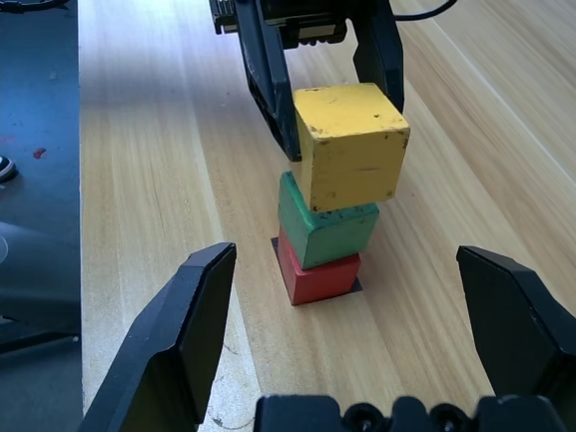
- Does the yellow block surpass 20 mm in width? (Y/N)
- Y
- How far is the yellow block from me, looking through this camera? Report lengths in mm.
- 152 mm
